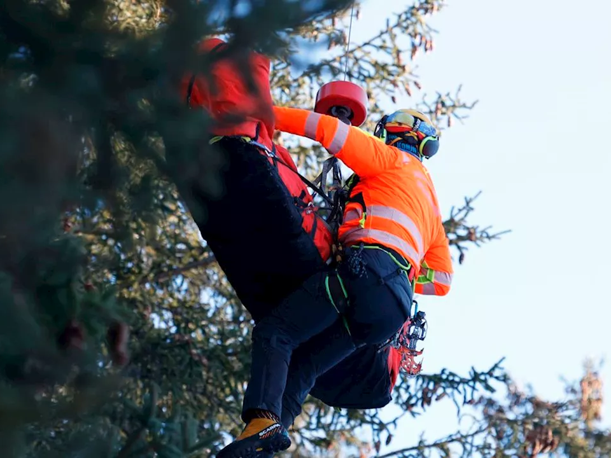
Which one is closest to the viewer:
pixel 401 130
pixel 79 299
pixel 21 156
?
pixel 21 156

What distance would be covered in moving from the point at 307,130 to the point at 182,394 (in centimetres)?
787

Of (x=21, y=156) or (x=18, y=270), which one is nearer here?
(x=21, y=156)

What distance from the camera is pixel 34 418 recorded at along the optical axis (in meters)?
6.95

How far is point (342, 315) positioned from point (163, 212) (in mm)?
1310

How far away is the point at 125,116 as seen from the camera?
7.61 m

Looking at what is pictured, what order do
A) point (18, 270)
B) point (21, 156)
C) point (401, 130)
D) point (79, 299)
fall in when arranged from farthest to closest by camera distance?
point (401, 130) → point (79, 299) → point (18, 270) → point (21, 156)

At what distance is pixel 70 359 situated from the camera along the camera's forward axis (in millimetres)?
7383

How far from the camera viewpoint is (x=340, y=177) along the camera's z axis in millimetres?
13918

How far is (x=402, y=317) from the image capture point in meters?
12.5

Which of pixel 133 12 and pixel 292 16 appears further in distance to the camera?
pixel 133 12

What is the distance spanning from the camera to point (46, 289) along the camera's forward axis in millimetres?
9503

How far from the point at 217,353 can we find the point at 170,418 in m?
10.1

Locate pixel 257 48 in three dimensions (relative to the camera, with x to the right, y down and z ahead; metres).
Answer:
(-0.15, -0.58, 7.44)

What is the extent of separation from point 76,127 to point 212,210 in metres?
5.05

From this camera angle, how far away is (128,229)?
7914 millimetres

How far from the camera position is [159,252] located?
65.2ft

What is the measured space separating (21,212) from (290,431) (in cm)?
1461

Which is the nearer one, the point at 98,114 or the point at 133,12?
the point at 98,114

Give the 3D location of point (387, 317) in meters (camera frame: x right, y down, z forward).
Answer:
(0.43, 0.47, 12.24)

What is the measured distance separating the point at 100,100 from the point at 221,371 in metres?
12.6

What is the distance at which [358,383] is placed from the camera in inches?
540

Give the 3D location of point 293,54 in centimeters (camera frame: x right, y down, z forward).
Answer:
(-4, -55, 737)
